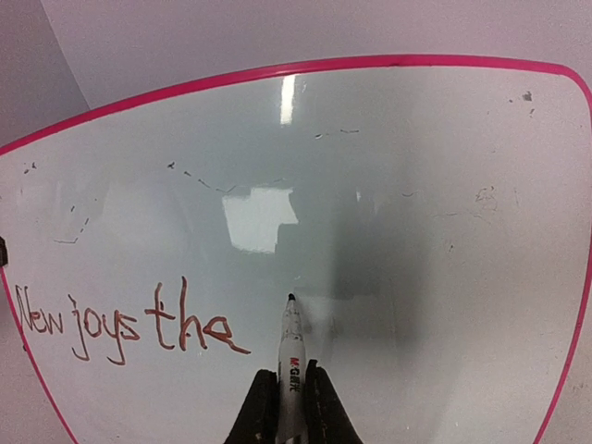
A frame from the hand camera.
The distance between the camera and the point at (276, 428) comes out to 7.1 cm.
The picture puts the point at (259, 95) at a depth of 13.5 cm.
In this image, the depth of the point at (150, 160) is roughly 14.8 cm.
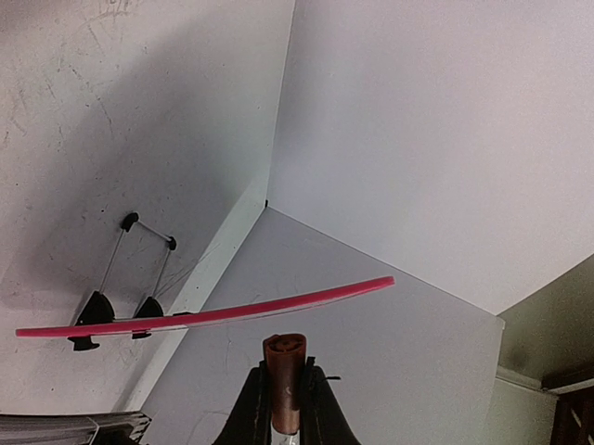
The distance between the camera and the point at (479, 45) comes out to 42.1 cm.
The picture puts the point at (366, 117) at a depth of 64.6 cm.
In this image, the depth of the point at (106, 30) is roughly 18.1 cm.
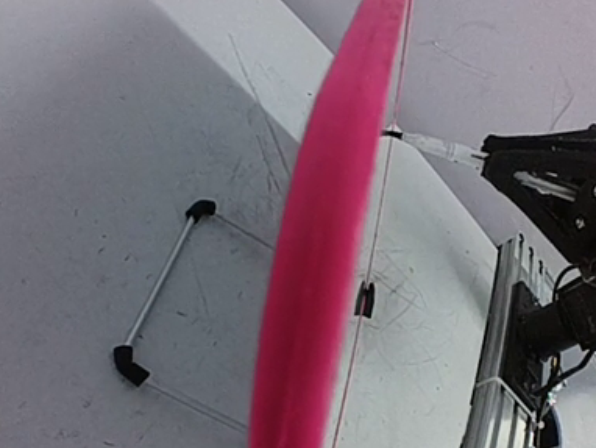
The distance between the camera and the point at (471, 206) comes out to 74.8 cm.
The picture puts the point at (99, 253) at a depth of 31.9 cm.
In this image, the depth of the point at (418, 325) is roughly 51.4 cm.
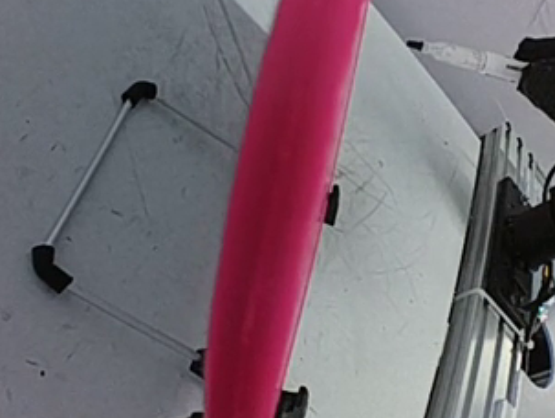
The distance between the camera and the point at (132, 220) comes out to 34.8 cm.
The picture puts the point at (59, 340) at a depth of 28.8 cm.
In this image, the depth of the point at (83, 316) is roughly 30.2 cm.
